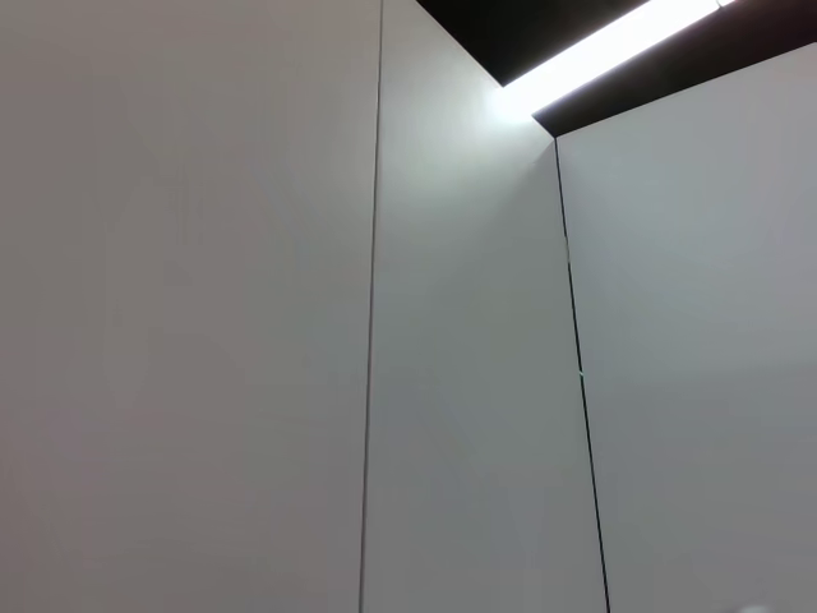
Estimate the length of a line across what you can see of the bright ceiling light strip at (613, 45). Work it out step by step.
Actual size ~ 9.7 cm
Edges: (604, 28), (623, 61)
Apparent size = sqrt((623 - 604)**2 + (61 - 28)**2) = 38 px
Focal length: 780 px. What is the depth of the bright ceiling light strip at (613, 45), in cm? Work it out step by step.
Distance from the camera = focal length * actual size / apparent size = 780 * 9.7 / 38 = 199.1 cm
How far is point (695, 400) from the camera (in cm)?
95.0
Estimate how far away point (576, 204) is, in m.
1.142
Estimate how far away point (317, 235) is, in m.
0.646
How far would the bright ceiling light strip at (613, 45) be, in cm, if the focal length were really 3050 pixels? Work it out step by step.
Distance from the camera = focal length * actual size / apparent size = 3050 * 9.7 / 38 = 778.6 cm
